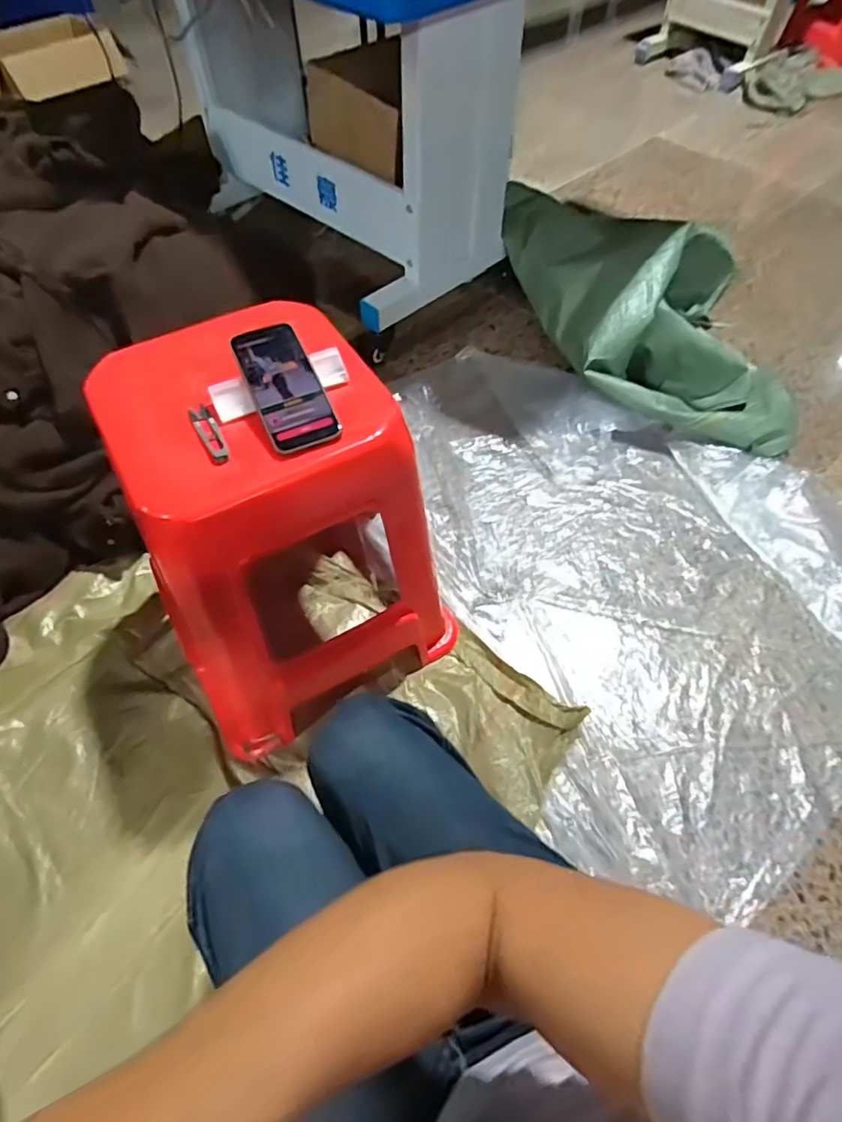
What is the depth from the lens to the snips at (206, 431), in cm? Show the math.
Edges: (196, 409), (225, 463)
Actual size across the view ~ 6.5 cm
Apparent size = sqrt((225 - 196)**2 + (463 - 409)**2) = 61 px
Focal length ~ 590 px
Distance = focal length * actual size / apparent size = 590 * 6.5 / 61 = 62.9 cm
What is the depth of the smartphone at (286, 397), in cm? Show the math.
Edges: (261, 329), (312, 449)
Actual size across the view ~ 14.2 cm
Apparent size = sqrt((312 - 261)**2 + (449 - 329)**2) = 130 px
Distance = focal length * actual size / apparent size = 590 * 14.2 / 130 = 64.4 cm
